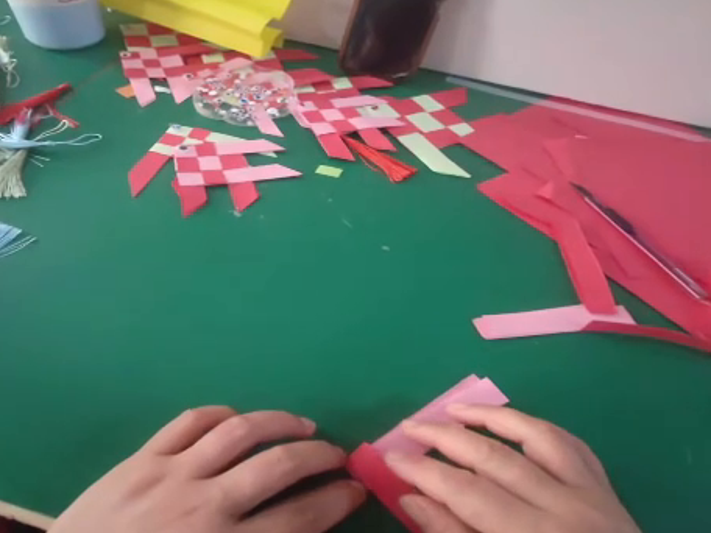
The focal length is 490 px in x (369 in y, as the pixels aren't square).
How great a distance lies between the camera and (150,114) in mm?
406

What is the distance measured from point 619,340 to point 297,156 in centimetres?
29.4

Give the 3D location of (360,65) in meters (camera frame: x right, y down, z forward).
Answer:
(0.005, -0.268, 0.469)

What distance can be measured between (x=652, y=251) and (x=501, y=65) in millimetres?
280

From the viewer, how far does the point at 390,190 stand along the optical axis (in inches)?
15.89

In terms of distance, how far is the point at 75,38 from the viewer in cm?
42.4

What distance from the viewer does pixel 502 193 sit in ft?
1.393

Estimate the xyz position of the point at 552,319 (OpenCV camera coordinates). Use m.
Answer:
(0.129, 0.044, 0.357)

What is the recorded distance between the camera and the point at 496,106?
0.498 m

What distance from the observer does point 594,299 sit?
37.4cm

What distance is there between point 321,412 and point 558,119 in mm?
432

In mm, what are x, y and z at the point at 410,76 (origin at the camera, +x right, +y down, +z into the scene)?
(57, -262, 491)

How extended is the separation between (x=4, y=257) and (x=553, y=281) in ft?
1.265

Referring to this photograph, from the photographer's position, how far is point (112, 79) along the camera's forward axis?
42.2 cm

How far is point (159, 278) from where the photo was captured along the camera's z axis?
31.6 centimetres

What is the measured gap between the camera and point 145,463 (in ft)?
0.767
